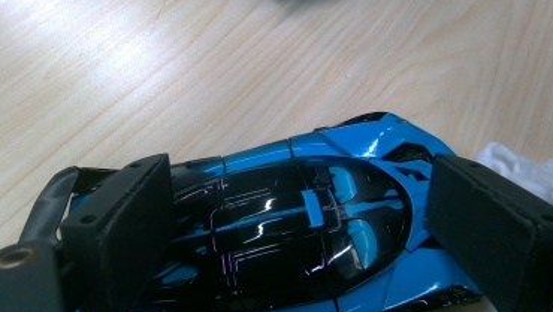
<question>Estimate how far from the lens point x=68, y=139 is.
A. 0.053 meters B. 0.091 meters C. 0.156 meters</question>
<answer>C. 0.156 meters</answer>
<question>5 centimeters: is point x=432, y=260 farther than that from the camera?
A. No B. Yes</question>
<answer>B. Yes</answer>
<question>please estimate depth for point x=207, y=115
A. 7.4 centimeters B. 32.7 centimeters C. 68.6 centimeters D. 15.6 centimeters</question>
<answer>D. 15.6 centimeters</answer>
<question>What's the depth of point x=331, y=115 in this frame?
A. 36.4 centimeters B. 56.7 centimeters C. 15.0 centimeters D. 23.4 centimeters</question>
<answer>C. 15.0 centimeters</answer>
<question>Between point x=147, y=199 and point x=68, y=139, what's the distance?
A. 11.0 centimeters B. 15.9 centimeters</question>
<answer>A. 11.0 centimeters</answer>
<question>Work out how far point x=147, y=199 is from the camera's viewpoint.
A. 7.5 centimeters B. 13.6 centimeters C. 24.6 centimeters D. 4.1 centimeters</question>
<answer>A. 7.5 centimeters</answer>
